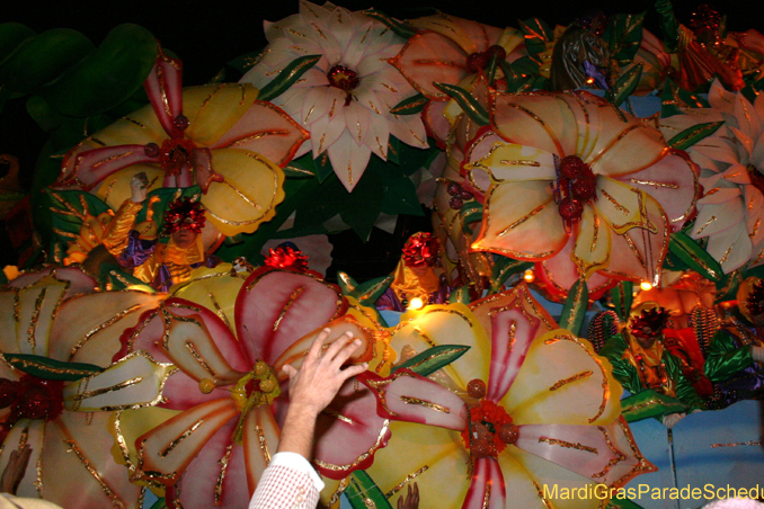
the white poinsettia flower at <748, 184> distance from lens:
4.6 m
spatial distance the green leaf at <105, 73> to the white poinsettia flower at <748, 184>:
3.5 m
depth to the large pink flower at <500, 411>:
3.6 m
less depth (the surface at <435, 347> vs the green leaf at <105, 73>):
the surface at <435, 347>
